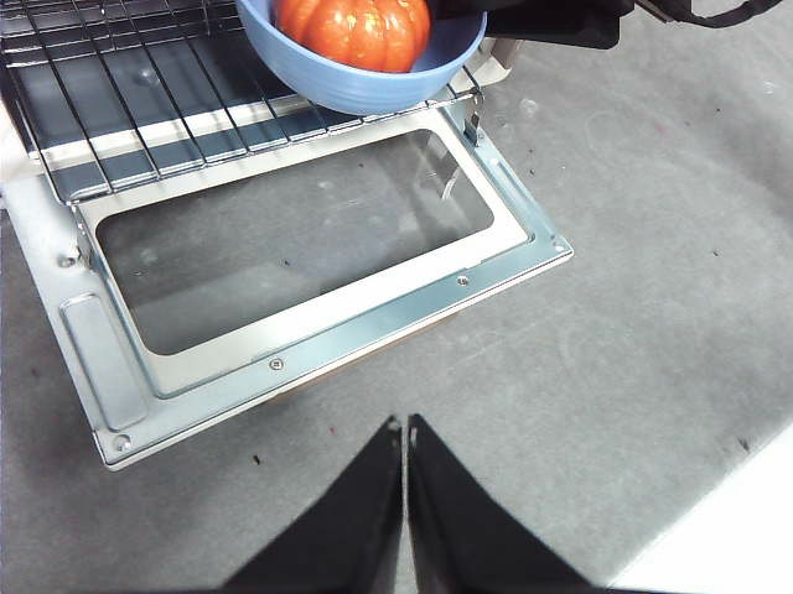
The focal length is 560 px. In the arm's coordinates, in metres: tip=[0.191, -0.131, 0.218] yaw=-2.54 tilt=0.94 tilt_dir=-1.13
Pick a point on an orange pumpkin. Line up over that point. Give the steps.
Orange pumpkin: at (381, 36)
Where the gripper would land: (324, 559)
Gap right in the picture ≈ -0.002 m
Gap up in the picture ≈ 0.207 m
Picture right, in the arm's axes = (cos(yaw), sin(yaw)) = (cos(-2.54), sin(-2.54)) = (-0.824, -0.566)
Picture up, in the arm's axes = (-sin(yaw), cos(yaw)) = (0.566, -0.824)
Move = gap right × picture right + gap up × picture up = -0.002 × (-0.824, -0.566) + 0.207 × (0.566, -0.824) = (0.119, -0.169) m
Target = tip + move = (0.191, -0.131) + (0.119, -0.169) = (0.310, -0.300) m
Distance to move = √(0.119² + (-0.169)²) = 0.207 m
Already lined up (within 0.02 m)? 0.207 ≥ 0.02, so no
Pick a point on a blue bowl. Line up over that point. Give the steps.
Blue bowl: at (348, 89)
Where the gripper would land: (324, 559)
Gap right in the picture ≈ -0.015 m, ignoring height (the point only appears right of the landing spot because of the viewpoint)
Gap up in the picture ≈ 0.181 m
Picture right, in the arm's axes = (cos(yaw), sin(yaw)) = (cos(-2.54), sin(-2.54)) = (-0.824, -0.566)
Picture up, in the arm's axes = (-sin(yaw), cos(yaw)) = (0.566, -0.824)
Move = gap right × picture right + gap up × picture up = -0.015 × (-0.824, -0.566) + 0.181 × (0.566, -0.824) = (0.115, -0.141) m
Target = tip + move = (0.191, -0.131) + (0.115, -0.141) = (0.306, -0.272) m
Distance to move = √(0.115² + (-0.141)²) = 0.182 m
Already lined up (within 0.02 m)? 0.182 ≥ 0.02, so no
